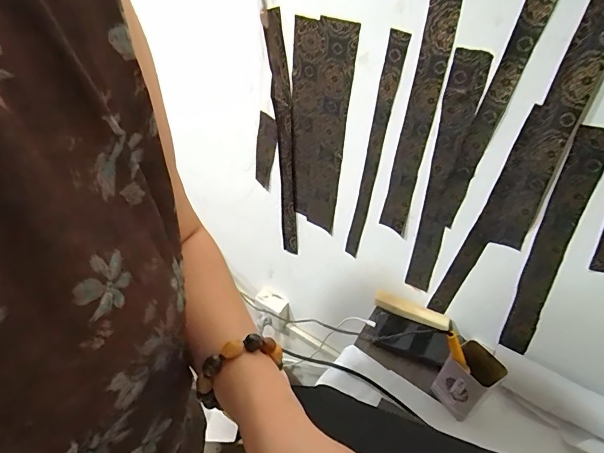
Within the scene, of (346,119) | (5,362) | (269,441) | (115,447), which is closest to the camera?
(5,362)

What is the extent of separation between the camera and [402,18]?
537 millimetres

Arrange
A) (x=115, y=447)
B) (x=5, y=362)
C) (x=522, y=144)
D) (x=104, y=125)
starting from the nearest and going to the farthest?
(x=5, y=362), (x=104, y=125), (x=115, y=447), (x=522, y=144)

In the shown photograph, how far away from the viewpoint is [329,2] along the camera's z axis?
58.1 cm

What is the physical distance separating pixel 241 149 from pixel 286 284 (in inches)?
14.25

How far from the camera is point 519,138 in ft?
1.780

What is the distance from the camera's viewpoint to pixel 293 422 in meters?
0.268

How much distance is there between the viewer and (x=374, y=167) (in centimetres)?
69.3

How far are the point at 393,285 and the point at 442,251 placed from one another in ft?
0.458

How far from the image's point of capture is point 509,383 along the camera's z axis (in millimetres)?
688

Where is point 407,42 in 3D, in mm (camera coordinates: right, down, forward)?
(146, -256, 549)

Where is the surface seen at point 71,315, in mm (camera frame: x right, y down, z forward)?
(-111, 43, 190)

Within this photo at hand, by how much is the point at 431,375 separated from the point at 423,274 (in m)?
0.182

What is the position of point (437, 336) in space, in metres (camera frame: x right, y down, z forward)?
(0.253, 0.207, 0.740)

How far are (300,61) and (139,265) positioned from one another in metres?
0.533

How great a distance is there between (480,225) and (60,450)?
609mm

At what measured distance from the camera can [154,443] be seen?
27.2cm

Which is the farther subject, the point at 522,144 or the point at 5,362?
the point at 522,144

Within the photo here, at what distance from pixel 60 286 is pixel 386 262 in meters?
0.668

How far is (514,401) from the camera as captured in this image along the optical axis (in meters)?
0.670

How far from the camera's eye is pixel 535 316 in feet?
2.202

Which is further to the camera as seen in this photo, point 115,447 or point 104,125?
point 115,447

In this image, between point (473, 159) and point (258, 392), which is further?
point (473, 159)
